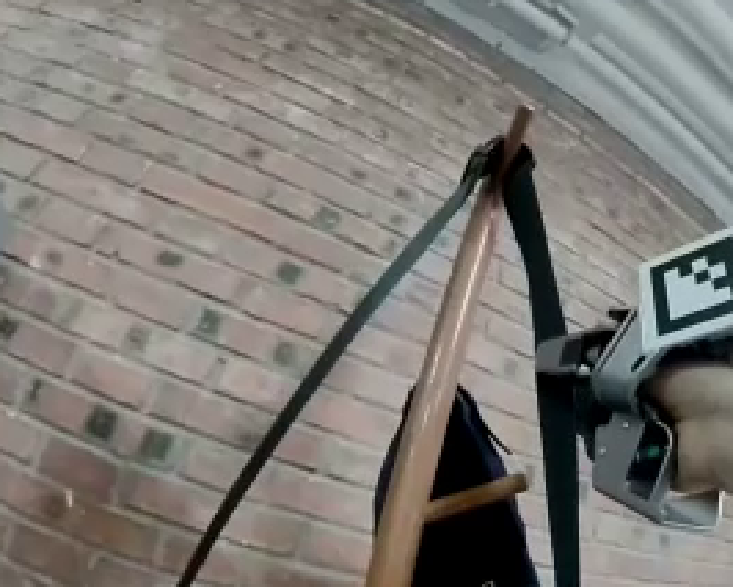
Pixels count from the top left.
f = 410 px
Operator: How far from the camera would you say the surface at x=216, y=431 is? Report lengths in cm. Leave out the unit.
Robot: 55.5
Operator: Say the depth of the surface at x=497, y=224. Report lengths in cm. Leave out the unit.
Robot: 41.0
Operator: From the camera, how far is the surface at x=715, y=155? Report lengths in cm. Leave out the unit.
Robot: 97.6
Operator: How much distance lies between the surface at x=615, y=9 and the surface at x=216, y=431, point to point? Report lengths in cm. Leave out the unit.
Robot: 123.3
